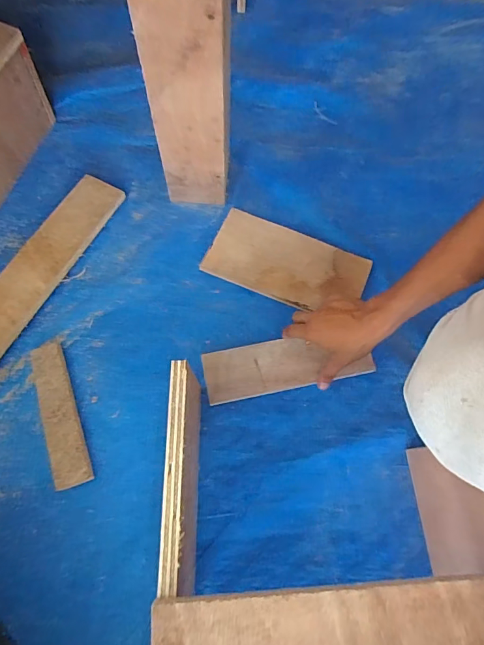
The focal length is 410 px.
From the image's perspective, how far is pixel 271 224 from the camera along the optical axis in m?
0.718

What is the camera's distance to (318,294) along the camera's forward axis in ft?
2.177

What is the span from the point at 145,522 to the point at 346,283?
1.542ft

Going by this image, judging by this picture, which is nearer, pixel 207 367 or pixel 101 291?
pixel 207 367

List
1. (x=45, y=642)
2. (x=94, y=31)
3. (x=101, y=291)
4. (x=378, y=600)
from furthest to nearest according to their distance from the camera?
(x=94, y=31), (x=101, y=291), (x=45, y=642), (x=378, y=600)

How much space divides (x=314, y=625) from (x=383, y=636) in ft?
0.201

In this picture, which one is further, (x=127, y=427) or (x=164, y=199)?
(x=164, y=199)

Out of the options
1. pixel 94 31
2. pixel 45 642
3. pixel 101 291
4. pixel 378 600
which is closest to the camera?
pixel 378 600

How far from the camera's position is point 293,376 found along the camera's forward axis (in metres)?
0.620

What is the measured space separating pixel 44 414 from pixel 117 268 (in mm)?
260

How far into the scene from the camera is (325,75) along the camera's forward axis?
86.5cm

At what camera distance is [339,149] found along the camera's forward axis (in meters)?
0.790

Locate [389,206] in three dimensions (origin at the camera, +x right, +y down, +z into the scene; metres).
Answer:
(0.270, -0.212, 0.744)

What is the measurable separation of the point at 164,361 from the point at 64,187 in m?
0.395

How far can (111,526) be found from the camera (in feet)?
1.831

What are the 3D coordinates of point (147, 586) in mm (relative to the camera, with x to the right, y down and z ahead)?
(-127, 354, 546)

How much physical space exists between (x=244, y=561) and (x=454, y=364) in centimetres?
43.0

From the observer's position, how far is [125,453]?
59.2 centimetres

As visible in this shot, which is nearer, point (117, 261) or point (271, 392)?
point (271, 392)

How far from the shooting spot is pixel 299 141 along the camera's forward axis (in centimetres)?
79.4

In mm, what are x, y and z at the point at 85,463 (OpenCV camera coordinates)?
(-220, 199, 575)

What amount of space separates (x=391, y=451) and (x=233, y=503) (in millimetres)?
242

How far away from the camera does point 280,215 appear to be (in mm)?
726
